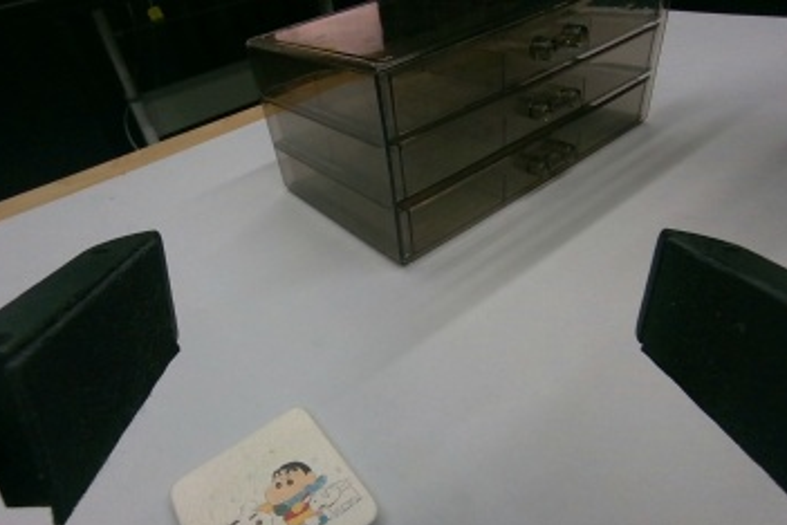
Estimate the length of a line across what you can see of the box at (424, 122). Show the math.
Actual span: about 26.4 cm
Edges: (281, 162), (654, 58)
Span in the image = sqrt((654 - 281)^2 + (162 - 58)^2) = 387 px
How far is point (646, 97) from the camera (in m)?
0.35
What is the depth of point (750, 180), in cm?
28.7
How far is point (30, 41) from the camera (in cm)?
139.2
